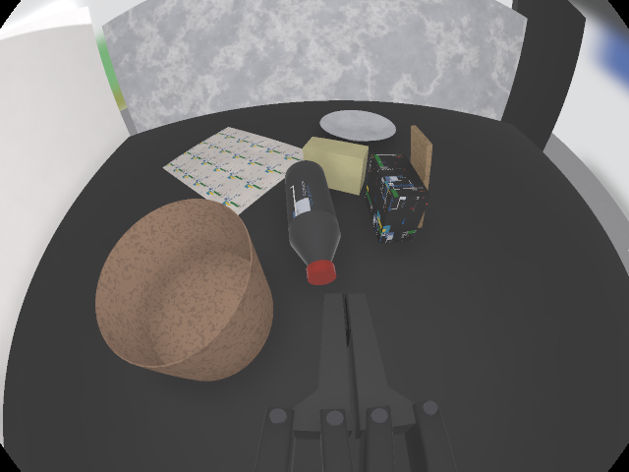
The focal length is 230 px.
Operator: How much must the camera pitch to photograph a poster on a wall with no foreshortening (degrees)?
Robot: 51°
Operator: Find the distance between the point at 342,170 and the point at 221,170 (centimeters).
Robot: 24.1 cm
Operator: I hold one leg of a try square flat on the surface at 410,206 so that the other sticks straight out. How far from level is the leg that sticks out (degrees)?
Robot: 0°
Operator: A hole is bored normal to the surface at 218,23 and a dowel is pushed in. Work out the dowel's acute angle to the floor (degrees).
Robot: 0°
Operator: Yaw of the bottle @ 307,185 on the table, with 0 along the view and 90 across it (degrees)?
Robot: 5°
